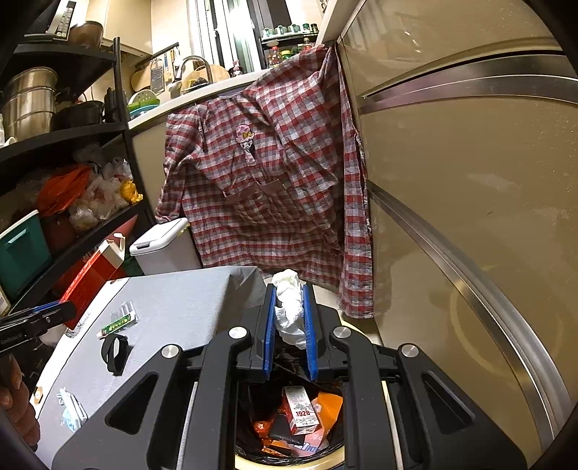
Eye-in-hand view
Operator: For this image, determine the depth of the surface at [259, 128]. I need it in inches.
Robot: Around 25.1 inches.
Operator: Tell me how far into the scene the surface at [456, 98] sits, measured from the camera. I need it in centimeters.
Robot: The surface at [456, 98] sits about 11.5 centimeters away.
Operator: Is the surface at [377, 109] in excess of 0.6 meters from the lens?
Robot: nope
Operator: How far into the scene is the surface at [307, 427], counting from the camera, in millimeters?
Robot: The surface at [307, 427] sits about 307 millimeters away.
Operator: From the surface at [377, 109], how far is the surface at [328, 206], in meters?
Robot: Close to 0.282 meters.
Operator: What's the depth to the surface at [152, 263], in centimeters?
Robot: The depth is 68.7 centimeters.
